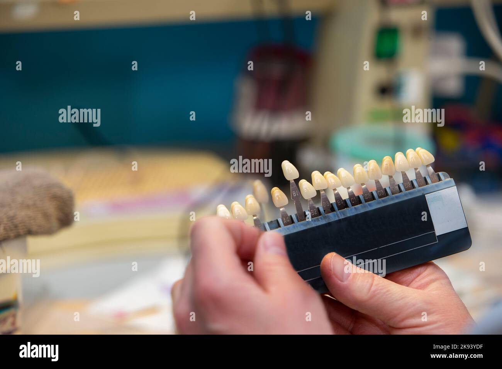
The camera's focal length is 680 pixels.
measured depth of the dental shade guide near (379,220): 41.5 cm
